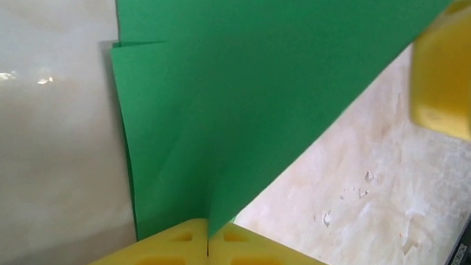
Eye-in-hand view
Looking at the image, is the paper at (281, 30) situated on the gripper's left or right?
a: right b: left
a: right
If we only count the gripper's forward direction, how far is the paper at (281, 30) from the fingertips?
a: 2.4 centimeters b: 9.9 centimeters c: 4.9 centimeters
a: 2.4 centimeters
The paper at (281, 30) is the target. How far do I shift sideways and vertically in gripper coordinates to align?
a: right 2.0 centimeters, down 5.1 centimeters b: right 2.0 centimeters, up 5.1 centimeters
b: right 2.0 centimeters, up 5.1 centimeters
